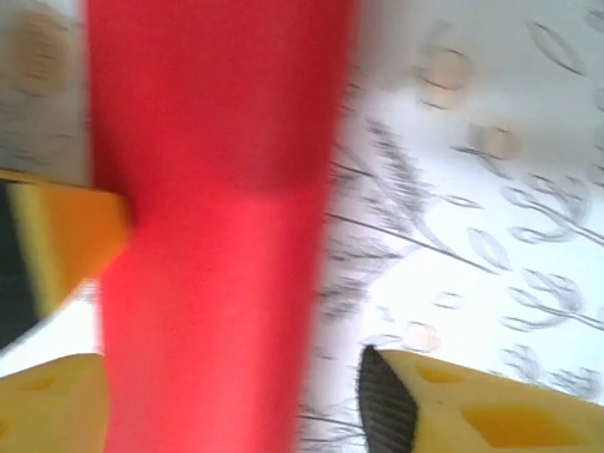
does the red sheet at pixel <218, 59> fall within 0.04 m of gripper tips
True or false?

false

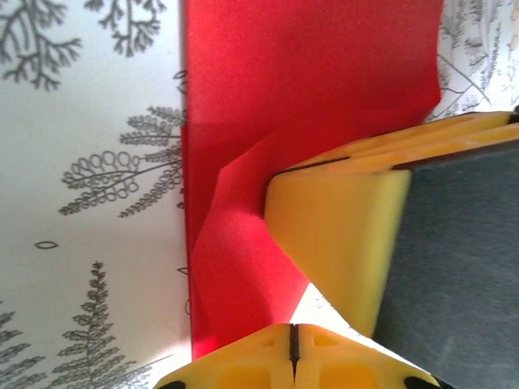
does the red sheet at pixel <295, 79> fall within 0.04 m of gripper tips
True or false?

false

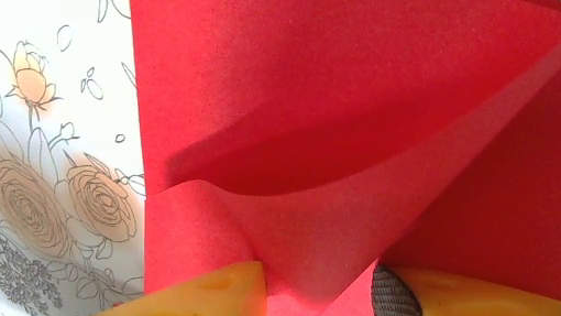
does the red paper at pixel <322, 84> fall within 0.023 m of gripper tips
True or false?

false

